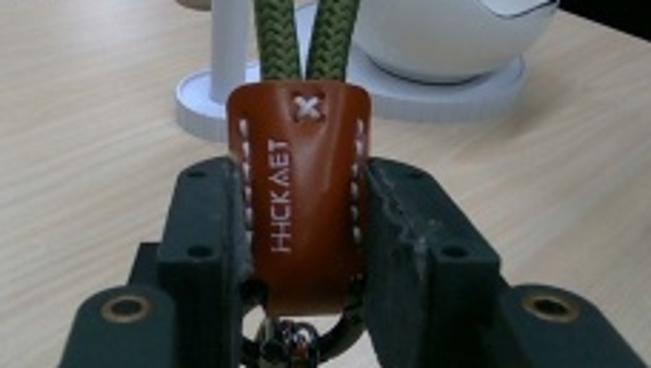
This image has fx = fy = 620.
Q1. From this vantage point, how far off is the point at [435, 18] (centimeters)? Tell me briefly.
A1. Maybe 33.9 centimeters.

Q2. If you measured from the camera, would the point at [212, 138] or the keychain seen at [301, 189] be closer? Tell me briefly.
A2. The keychain seen at [301, 189].

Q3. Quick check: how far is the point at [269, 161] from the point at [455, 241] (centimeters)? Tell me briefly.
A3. The distance is about 3.2 centimeters.

